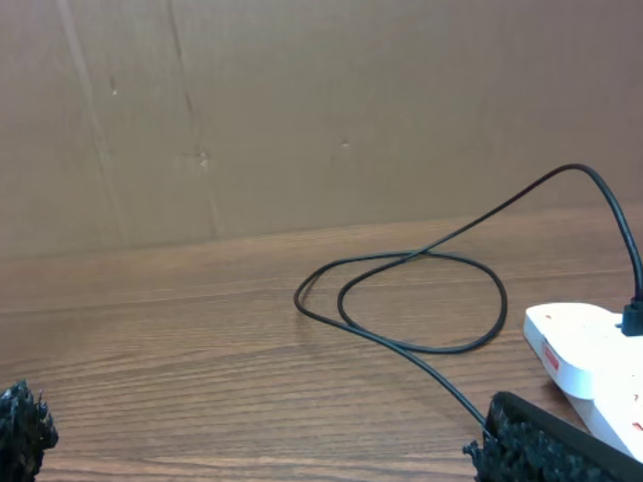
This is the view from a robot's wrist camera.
To reach the white adapter at <615, 372>, the hand has to go right.
Along where the gripper points, the separation between its tips and the white adapter at <615, 372> is 5.6 inches.
